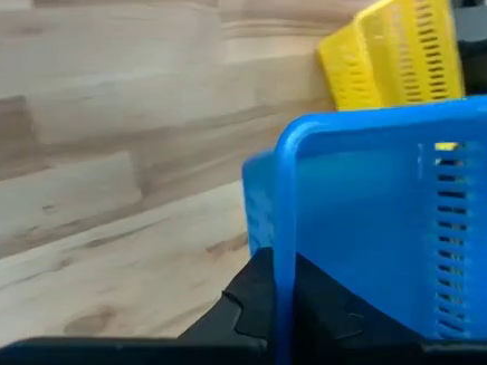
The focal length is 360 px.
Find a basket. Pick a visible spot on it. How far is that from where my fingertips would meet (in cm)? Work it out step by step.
Where the fingertips would meet: pixel (284, 267), depth ≈ 11.0 cm
Basket: pixel (390, 55), depth ≈ 35.6 cm
Forward = object depth - fingertip depth = 35.6 - 11.0 = 24.6 cm
Right of the fingertips ≈ 12.8 cm
Down from the fingertips ≈ -16.7 cm
Straight-line distance = √(forward² + right² + down²) = √(24.6² + 12.8² + (-16.7)²) = 32.4 cm
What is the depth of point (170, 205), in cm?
26.6
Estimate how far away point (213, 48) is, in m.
0.263
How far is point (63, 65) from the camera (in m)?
0.214
